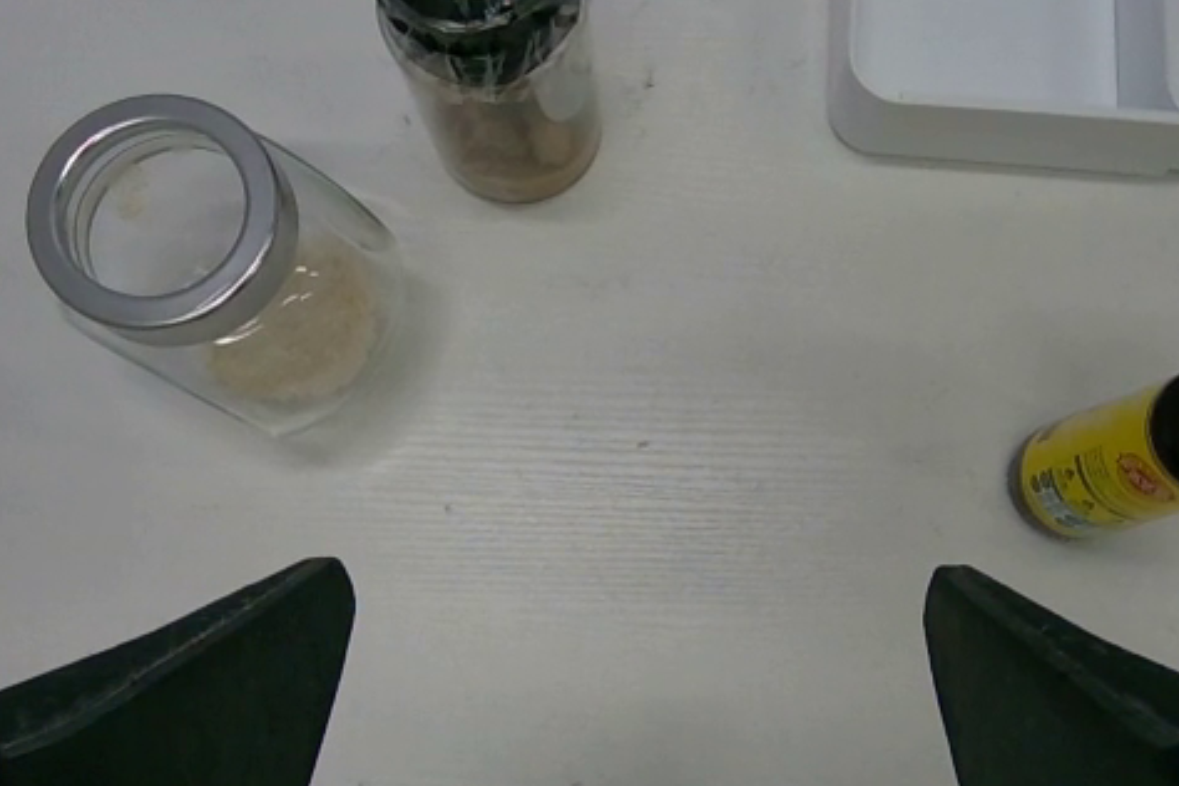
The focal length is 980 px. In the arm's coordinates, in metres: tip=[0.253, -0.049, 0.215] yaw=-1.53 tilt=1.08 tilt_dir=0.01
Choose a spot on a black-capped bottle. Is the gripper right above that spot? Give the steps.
Black-capped bottle: at (486, 33)
Spot straight below the gripper: (627, 627)
Gap right in the picture ≈ -0.043 m
Gap up in the picture ≈ 0.158 m
Picture right, in the arm's axes = (cos(yaw), sin(yaw)) = (cos(-1.53), sin(-1.53)) = (0.041, -0.999)
Picture up, in the arm's axes = (-sin(yaw), cos(yaw)) = (0.999, 0.041)
Move = gap right * picture right + gap up * picture up = -0.043 * (0.041, -0.999) + 0.158 * (0.999, 0.041) = (0.156, 0.049) m
Goal = tip + move = (0.253, -0.049) + (0.156, 0.049) = (0.409, 0.000) m
Distance to move = sqrt(0.156^2 + 0.049^2) = 0.164 m
Lined up (within 0.02 m)? 0.164 >= 0.02, so no
